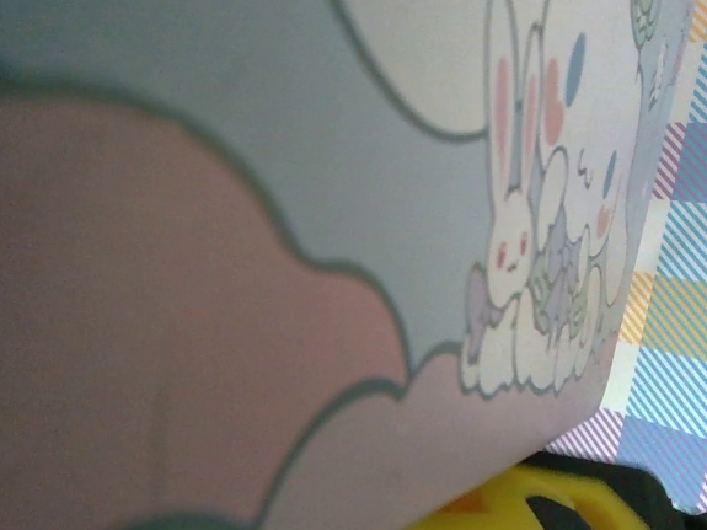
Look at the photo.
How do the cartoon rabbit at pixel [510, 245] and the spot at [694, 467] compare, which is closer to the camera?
cartoon rabbit at pixel [510, 245]
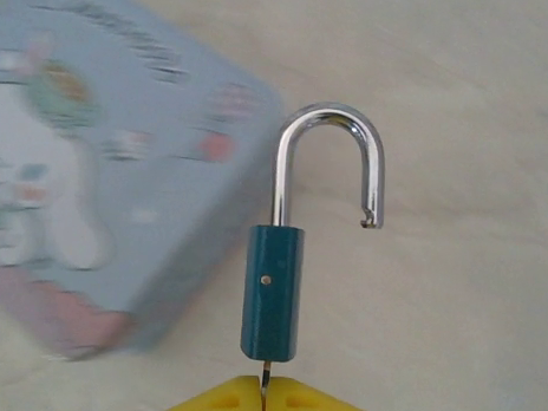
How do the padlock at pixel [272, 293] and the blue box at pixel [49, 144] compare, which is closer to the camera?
padlock
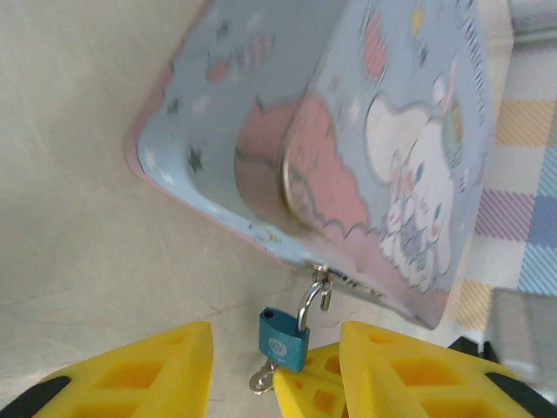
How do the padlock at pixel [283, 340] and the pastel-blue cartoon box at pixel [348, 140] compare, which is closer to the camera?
pastel-blue cartoon box
